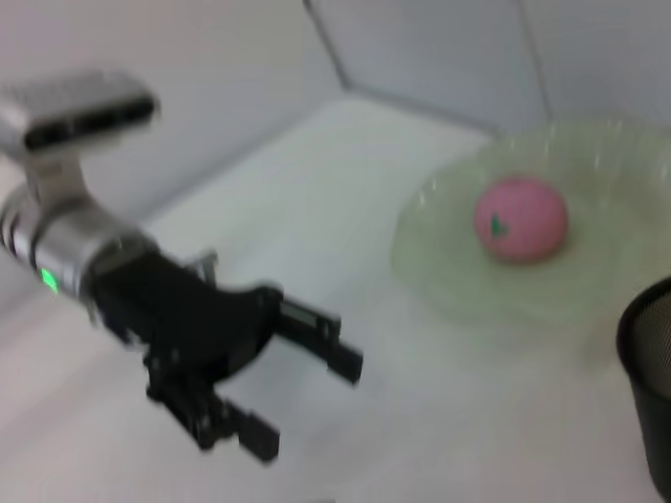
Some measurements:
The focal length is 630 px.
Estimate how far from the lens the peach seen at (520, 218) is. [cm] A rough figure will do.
46 cm.
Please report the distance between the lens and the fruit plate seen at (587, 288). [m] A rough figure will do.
0.44 m.
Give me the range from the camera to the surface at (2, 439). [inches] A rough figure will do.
23 in.
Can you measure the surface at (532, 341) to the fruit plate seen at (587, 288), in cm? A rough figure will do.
5 cm.
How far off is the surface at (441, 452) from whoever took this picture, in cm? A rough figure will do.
40 cm.
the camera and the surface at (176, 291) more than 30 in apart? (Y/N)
N.
